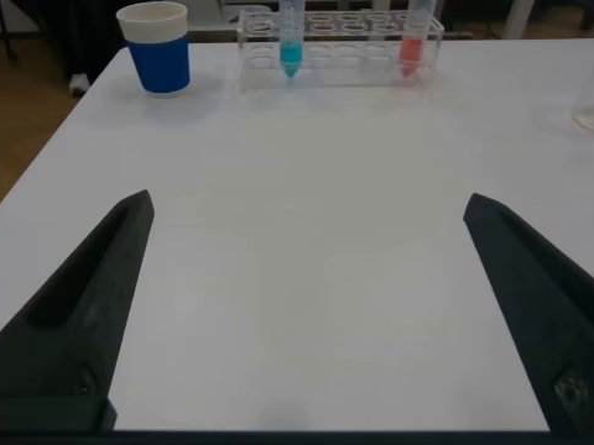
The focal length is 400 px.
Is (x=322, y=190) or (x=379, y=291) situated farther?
(x=322, y=190)

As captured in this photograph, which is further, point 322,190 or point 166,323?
point 322,190

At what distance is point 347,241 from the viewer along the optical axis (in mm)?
311

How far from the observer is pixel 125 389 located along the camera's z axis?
224 mm

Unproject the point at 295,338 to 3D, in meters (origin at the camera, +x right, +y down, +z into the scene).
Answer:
(-0.001, 0.073, 0.251)

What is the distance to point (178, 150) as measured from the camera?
1.298ft

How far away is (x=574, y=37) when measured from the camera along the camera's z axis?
2.71 m

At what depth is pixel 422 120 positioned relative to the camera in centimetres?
44.9

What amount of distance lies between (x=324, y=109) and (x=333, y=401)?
0.33 m

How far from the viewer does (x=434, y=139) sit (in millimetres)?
421

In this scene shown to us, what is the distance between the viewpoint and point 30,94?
2.02 metres

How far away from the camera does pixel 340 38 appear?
0.51m

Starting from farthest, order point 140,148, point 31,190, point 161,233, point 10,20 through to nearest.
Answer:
point 10,20
point 140,148
point 31,190
point 161,233

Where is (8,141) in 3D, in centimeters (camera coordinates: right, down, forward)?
(-128.0, -36.0, 169.4)

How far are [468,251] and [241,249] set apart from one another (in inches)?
6.74

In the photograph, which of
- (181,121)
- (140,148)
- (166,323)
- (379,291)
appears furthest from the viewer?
(181,121)

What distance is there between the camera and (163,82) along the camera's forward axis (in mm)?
459

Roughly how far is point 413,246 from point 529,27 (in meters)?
3.25

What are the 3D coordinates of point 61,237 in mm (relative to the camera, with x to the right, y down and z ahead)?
(-187, 12, 307)

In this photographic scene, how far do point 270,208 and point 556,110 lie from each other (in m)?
0.37

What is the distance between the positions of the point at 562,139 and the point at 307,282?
33.3cm

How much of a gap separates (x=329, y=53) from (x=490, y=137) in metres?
0.22
